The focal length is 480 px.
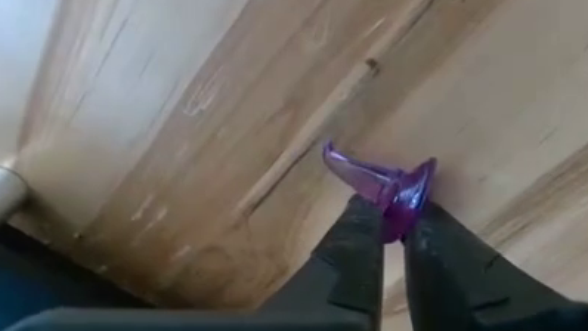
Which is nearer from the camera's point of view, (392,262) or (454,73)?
(454,73)

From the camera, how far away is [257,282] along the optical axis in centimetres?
12.3

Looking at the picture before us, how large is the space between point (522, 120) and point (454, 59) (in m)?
0.016

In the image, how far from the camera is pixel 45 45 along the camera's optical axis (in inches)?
3.81

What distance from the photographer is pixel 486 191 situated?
0.088m

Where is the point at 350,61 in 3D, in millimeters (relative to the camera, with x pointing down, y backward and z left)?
(-18, -80, -10)

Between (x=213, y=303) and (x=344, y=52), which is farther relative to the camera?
(x=213, y=303)

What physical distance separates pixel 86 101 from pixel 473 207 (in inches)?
3.19

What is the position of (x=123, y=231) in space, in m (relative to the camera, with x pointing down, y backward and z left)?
(0.016, -0.125, 0.042)

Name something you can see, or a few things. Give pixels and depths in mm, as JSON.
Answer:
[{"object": "tiny purple trinket", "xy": [383, 182], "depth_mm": 94}]

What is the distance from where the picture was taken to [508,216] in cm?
9.0

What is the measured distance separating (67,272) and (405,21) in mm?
109

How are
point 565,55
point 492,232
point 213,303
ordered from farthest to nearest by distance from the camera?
point 213,303 > point 492,232 > point 565,55

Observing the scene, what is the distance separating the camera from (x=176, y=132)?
0.101 m

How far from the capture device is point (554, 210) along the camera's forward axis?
3.39 inches

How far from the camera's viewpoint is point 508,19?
0.224ft

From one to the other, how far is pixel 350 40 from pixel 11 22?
66 millimetres

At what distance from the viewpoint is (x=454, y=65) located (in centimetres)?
7.5
